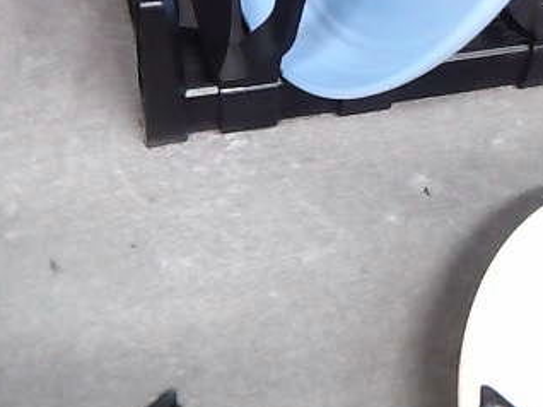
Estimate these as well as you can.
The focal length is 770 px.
farther from camera: the spot at pixel (287, 361) or the spot at pixel (443, 154)? -> The spot at pixel (443, 154), I'd say.
If I'm looking through this camera, how far away is the spot at pixel (415, 214)? Roughly is fine. -> Looks like 31 cm.
Please give distance of the spot at pixel (443, 154) from the spot at pixel (287, 50). Roughly is fine. -> Somewhere around 8 cm.
Say how far the spot at pixel (301, 327) is from the spot at pixel (415, 214). Roughly is fine. -> I'd say 7 cm.
does the spot at pixel (270, 276) exceed 20 cm in distance from the camera -> yes
The spot at pixel (287, 50) is how far from the camera? Roughly is fine. -> Somewhere near 29 cm.
